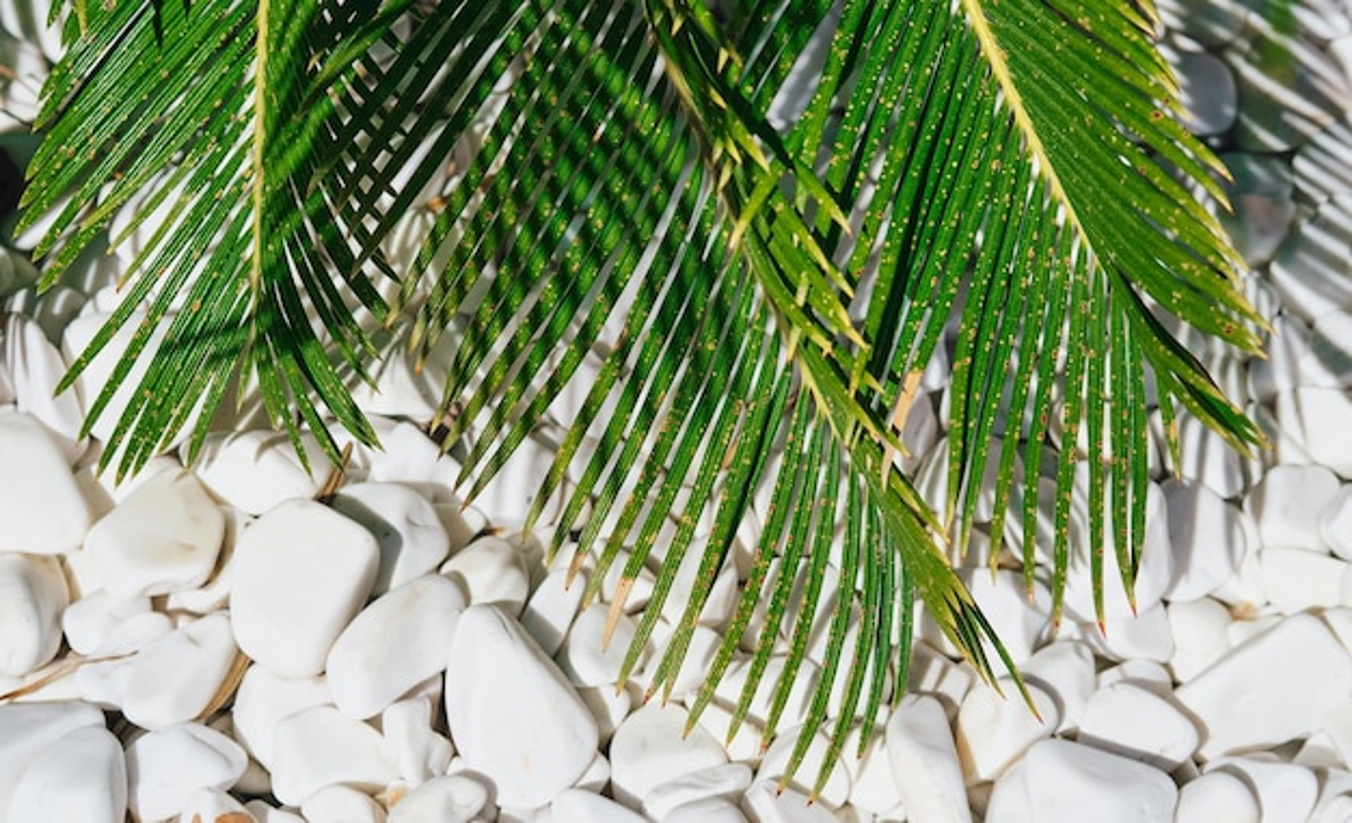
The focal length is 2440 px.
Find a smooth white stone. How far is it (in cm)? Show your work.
Pixel: (515, 711)
Edges: (465, 610), (556, 793)
Size in the image = sqrt((556 - 465)^2 + (793 - 610)^2) = 204 px
Actual size: about 8.0 cm
Depth = focal length * actual size / size in the image = 2440 * 8.0 / 204 = 95.7 cm
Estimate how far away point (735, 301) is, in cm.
87.5
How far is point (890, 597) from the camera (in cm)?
87.9
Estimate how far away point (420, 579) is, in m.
0.987
